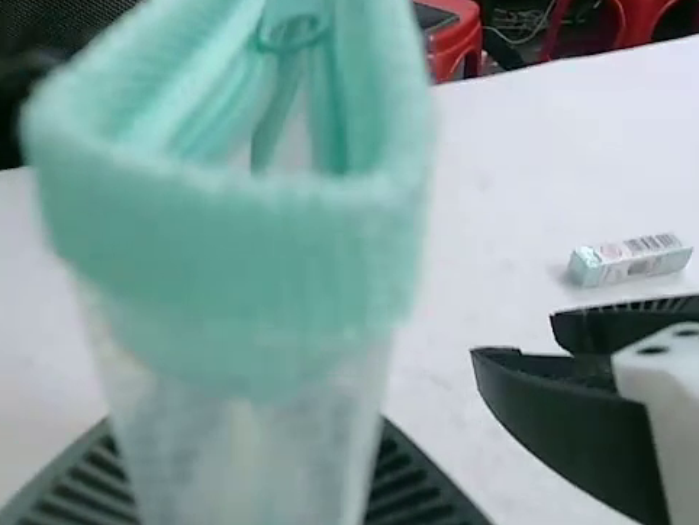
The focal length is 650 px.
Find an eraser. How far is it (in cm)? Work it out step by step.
Pixel: (630, 257)
Edge pixels: (625, 240), (631, 278)
Span in the image = √((631 − 625)² + (278 − 240)²) = 38 px
Actual span ≈ 2.0 cm
Distance = focal length × actual span ÷ span in the image = 650 × 2.0 ÷ 38 = 34.2 cm
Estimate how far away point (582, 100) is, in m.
0.484
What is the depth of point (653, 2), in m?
1.271
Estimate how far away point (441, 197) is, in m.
0.403
